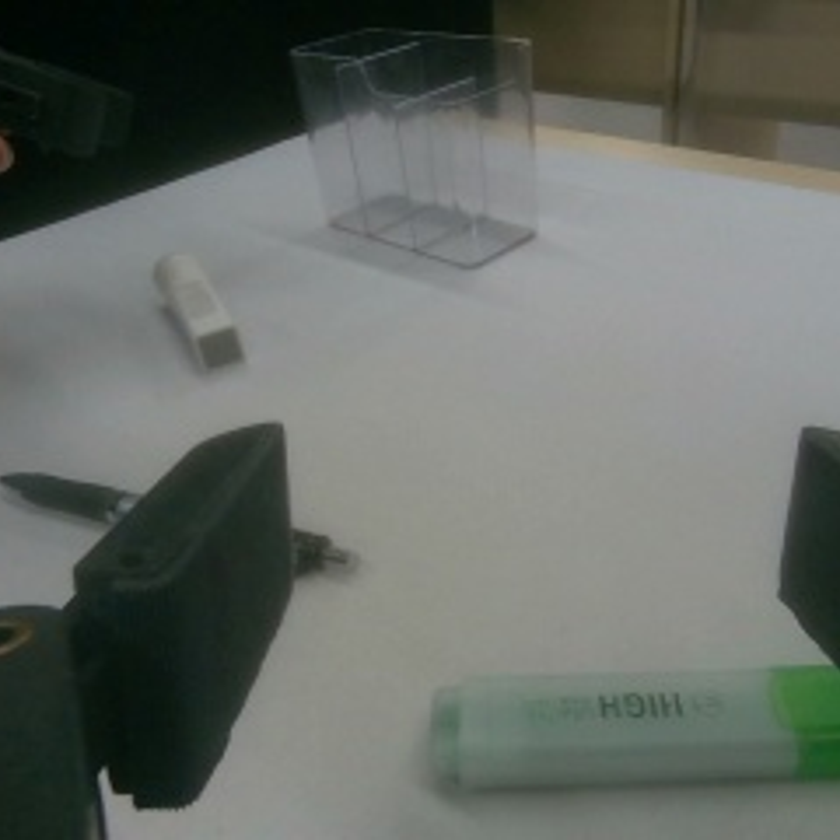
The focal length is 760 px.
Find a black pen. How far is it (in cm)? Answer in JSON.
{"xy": [78, 495], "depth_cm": 26.8}
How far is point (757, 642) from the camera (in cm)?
20.3
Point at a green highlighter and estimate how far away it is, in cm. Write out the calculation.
Location: (656, 726)
Edge pixels: (669, 673), (672, 781)
Apparent size = √((672 − 669)² + (781 − 673)²) = 108 px
True size ≈ 2.3 cm
Depth = focal length × true size / apparent size = 760 × 2.3 / 108 = 16.2 cm
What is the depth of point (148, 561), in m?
0.068
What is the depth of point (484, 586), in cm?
22.8
